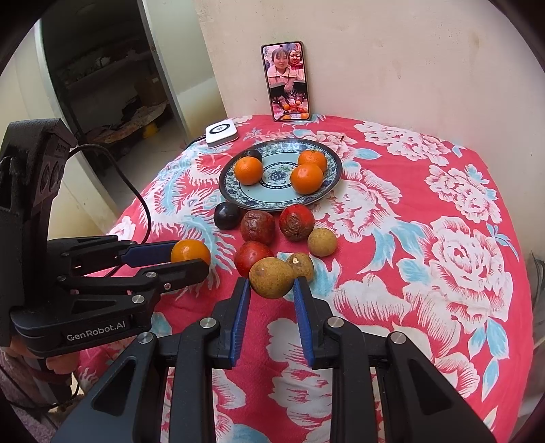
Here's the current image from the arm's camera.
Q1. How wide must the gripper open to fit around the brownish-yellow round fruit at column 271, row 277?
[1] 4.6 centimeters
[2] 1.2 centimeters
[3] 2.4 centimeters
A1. 3

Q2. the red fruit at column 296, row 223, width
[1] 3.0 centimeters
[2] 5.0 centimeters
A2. 1

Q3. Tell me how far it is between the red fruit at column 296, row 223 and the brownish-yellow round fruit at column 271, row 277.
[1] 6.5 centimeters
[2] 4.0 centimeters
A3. 1

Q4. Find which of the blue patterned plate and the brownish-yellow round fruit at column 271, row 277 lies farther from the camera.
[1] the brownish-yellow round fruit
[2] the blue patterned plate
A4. 2

